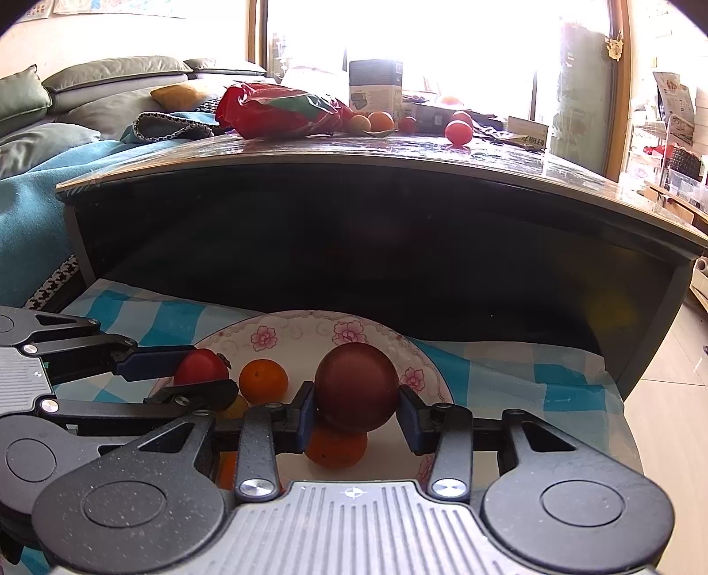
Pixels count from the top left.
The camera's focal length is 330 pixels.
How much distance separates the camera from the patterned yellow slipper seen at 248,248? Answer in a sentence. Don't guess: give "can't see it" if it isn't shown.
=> can't see it
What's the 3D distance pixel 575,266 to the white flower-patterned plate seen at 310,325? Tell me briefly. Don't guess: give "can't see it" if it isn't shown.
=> About 19.1 cm, straight-line.
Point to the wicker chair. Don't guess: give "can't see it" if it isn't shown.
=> can't see it
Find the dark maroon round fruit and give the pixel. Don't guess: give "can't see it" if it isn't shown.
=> 356,386
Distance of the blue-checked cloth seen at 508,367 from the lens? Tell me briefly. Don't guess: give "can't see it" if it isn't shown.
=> Estimated at 21.5 cm.
